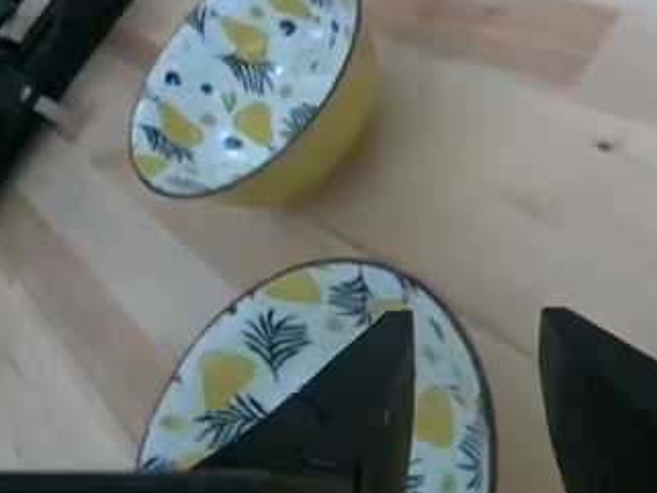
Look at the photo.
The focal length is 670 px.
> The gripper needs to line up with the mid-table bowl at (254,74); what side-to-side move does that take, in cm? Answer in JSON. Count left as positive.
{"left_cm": 9.3}
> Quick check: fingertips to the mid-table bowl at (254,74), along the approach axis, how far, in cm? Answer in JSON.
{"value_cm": 23.3}
